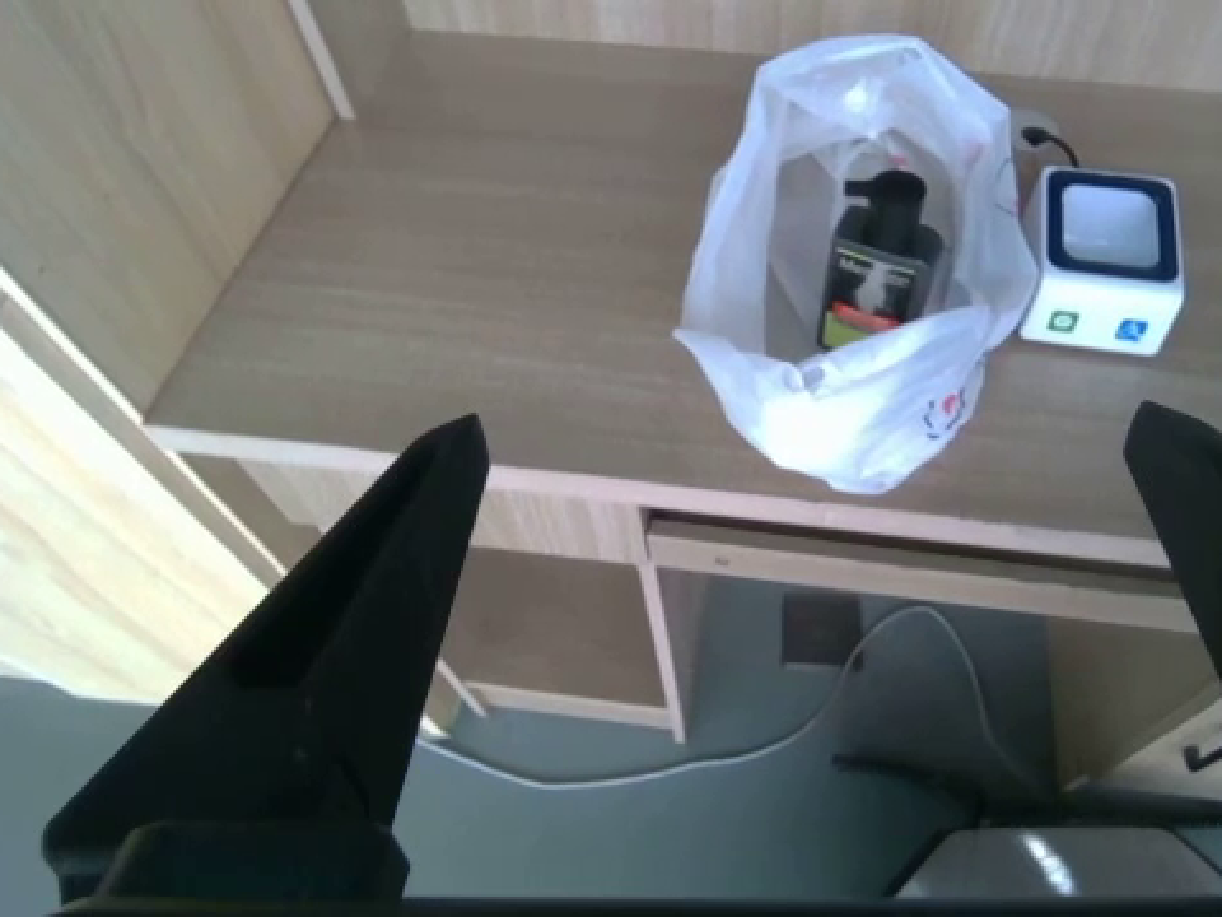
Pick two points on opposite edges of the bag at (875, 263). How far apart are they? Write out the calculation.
Physical span ≈ 20.7 cm
Opposite edges: (709, 198), (1022, 321)
Apparent span = √((1022 − 709)² + (321 − 198)²) = 336 px
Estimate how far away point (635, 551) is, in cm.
63.6
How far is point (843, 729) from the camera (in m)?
1.142
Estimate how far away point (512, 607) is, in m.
1.120
